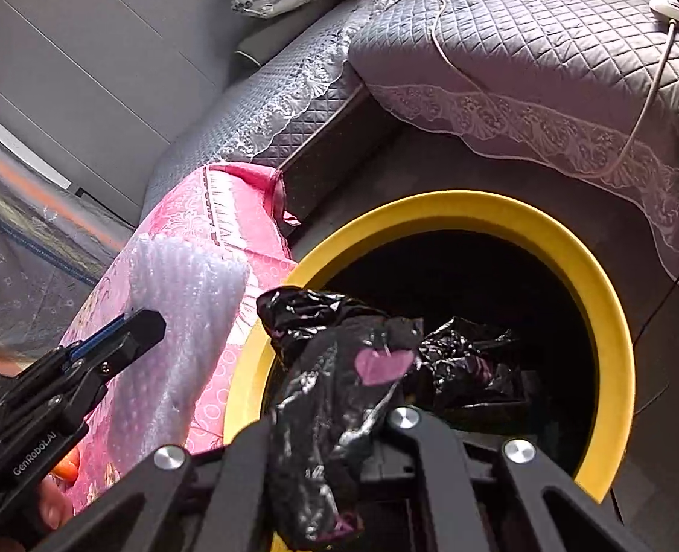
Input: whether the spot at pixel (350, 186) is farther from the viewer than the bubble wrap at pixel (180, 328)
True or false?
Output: true
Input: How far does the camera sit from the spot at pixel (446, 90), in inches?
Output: approx. 26.4 in
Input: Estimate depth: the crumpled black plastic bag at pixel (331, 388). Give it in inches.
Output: approx. 3.6 in
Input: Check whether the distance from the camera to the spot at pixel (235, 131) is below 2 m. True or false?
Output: true
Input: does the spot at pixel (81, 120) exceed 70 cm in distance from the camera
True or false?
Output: true
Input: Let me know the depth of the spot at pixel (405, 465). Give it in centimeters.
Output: approx. 7.8 cm
